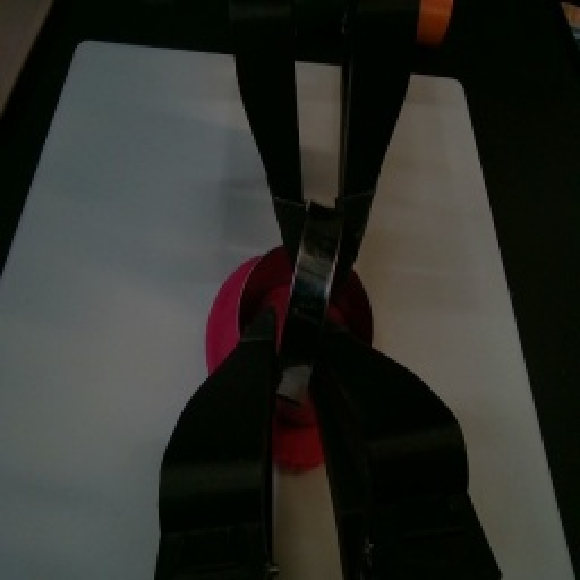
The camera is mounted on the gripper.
<question>Could you estimate how far the point at (1, 420) is from the camera (inches)? Answer in JSON.</question>
<answer>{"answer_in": 5.0}</answer>
<question>Range to the point at (551, 331) (inches)? Answer in JSON.</question>
<answer>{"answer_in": 6.5}</answer>
<question>The point at (556, 173) is how far from the camera (inches)? Answer in JSON.</question>
<answer>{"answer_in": 7.5}</answer>
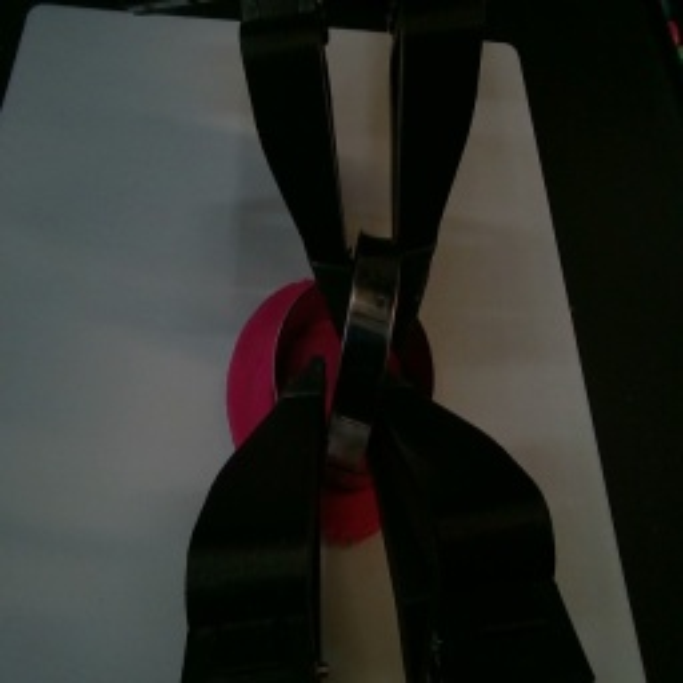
<question>Could you estimate how far the point at (356, 193) is from the camera (inches)? Answer in JSON.</question>
<answer>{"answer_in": 6.2}</answer>
<question>Range to the point at (558, 100) (inches)? Answer in JSON.</question>
<answer>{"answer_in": 7.1}</answer>
<question>The point at (681, 337) is how far from the camera (inches)? Answer in JSON.</question>
<answer>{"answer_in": 6.5}</answer>
